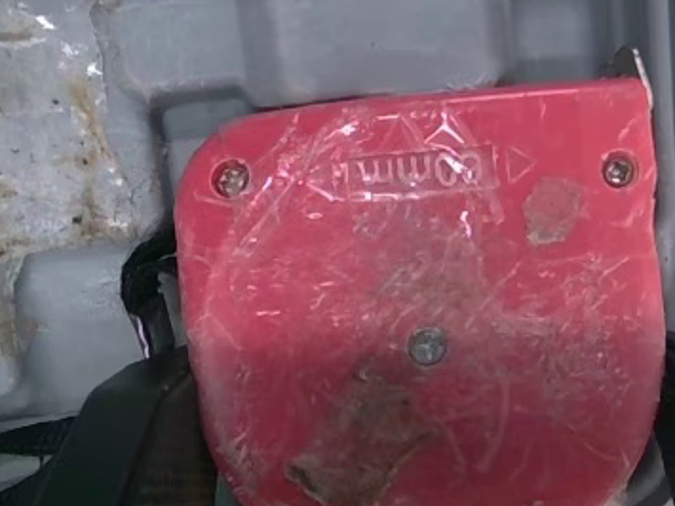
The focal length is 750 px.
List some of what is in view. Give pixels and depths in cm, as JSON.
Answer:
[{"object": "red tape measure", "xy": [421, 343], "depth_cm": 8.3}]

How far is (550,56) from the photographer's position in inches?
3.97

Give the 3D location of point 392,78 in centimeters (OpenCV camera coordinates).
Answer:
(0.7, -2.3, 9.8)

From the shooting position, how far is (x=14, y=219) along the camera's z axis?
9.2cm

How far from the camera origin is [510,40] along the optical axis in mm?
99

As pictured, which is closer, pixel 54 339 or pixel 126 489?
pixel 126 489

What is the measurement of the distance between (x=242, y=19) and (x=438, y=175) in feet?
0.105

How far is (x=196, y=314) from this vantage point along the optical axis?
0.084 metres

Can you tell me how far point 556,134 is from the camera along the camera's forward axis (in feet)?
0.275

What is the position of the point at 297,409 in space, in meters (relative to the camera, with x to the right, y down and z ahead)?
(-0.004, 0.018, 0.083)

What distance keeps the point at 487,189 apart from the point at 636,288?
0.020m

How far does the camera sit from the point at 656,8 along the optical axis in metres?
0.096

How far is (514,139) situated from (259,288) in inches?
1.29

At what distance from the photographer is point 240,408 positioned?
84mm

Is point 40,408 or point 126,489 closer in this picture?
point 126,489

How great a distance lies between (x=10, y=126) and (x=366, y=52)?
44 millimetres

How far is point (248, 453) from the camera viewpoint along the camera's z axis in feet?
0.275
